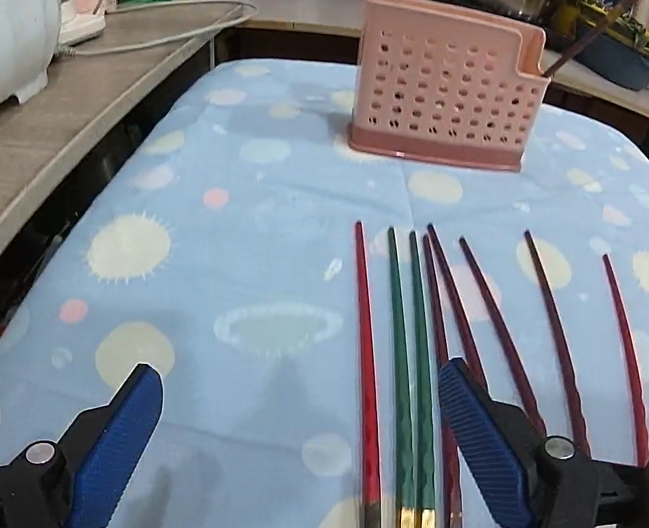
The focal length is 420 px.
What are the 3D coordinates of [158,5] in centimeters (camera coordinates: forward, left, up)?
(57.0, 27.5, 43.8)

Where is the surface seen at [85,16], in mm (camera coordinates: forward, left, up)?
(448, 335, 352)

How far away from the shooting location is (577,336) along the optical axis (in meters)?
0.26

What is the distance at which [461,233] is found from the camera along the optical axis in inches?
12.54

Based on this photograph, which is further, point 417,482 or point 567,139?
point 567,139

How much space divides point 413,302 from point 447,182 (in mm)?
150

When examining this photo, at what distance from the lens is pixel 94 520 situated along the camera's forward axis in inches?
2.48

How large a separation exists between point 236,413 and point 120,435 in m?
0.13

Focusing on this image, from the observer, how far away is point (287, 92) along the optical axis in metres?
0.48

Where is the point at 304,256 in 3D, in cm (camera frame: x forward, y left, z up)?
(28.7, 1.4, 0.5)

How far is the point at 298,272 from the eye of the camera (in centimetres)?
27.7

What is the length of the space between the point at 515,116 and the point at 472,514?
342 millimetres

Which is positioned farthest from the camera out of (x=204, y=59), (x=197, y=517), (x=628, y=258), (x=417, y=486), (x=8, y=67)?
(x=204, y=59)

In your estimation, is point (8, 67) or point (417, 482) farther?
point (8, 67)

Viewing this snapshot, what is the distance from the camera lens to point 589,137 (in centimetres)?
50.3

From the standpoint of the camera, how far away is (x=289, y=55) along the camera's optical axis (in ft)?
2.24

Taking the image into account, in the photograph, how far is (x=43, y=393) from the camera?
0.19 m

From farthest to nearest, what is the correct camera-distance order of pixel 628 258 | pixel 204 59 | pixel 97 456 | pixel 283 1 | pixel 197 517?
pixel 283 1
pixel 204 59
pixel 628 258
pixel 197 517
pixel 97 456

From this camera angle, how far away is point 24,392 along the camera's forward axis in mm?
189

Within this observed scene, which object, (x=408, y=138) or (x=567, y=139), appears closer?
(x=408, y=138)

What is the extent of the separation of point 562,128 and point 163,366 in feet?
1.89

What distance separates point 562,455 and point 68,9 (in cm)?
66.1

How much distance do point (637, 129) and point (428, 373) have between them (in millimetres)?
958
